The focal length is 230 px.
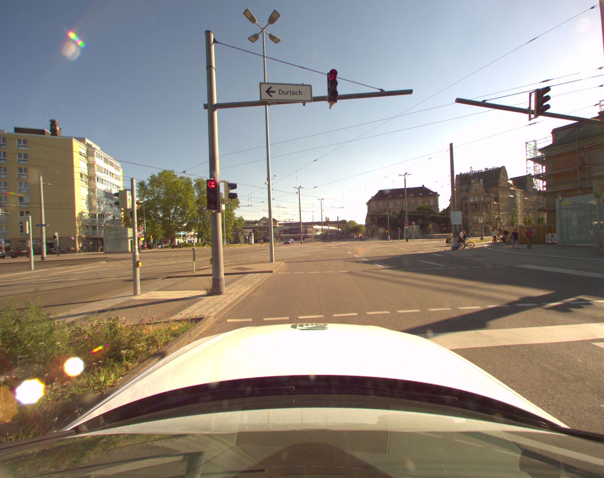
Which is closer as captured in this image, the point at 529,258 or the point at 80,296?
the point at 80,296

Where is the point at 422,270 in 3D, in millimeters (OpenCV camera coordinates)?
(5422, 1505, 10540)

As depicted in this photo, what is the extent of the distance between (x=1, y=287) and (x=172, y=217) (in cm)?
5276

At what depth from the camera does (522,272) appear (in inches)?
374

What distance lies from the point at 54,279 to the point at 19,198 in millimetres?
54010

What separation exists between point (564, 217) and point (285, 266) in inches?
979

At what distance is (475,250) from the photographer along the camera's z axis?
802 inches

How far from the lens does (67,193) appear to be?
44.9 meters

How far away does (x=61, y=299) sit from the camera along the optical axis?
6684 mm

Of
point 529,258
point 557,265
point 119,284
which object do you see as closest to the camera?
point 119,284

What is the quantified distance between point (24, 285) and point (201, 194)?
2474 inches

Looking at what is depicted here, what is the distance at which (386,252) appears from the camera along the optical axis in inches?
858

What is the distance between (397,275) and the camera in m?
9.17

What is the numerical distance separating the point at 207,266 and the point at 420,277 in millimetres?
11528

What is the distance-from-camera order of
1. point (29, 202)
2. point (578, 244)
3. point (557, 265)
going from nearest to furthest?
point (557, 265) < point (578, 244) < point (29, 202)

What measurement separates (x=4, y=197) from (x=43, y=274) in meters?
51.6

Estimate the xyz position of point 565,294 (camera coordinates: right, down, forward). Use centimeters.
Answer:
(677, 146, 590)

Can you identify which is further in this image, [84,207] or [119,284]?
[84,207]

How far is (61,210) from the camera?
44534 millimetres

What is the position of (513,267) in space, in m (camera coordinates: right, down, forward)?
(10.10, 1.44, 11.01)

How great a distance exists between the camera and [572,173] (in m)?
24.9

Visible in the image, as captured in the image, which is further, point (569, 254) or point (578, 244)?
point (578, 244)

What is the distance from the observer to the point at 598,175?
917 inches
